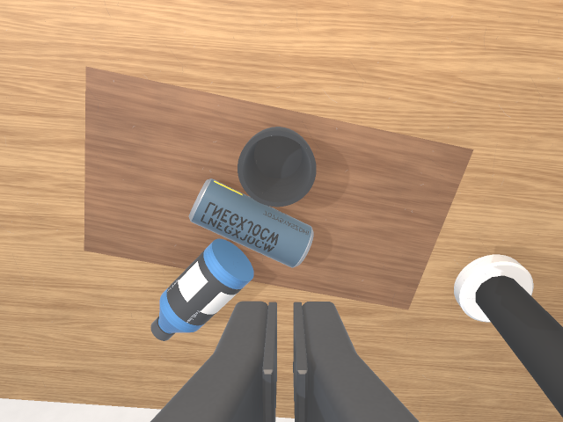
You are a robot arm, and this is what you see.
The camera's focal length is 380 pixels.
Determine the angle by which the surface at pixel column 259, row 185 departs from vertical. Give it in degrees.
~7°
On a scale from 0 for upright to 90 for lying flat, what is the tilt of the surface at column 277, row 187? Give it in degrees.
~9°
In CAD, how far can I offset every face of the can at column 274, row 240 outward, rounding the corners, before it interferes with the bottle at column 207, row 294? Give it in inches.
~0.5 inches
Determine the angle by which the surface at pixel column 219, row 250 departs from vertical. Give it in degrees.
~0°
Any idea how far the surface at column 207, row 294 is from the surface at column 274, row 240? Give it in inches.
~3.9 inches
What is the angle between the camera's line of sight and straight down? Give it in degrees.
~22°
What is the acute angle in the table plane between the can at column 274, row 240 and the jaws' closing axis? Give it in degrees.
~27°
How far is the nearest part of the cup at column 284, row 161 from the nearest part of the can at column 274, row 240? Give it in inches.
~0.7 inches
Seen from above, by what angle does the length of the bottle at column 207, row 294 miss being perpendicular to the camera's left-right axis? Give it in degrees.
~41°
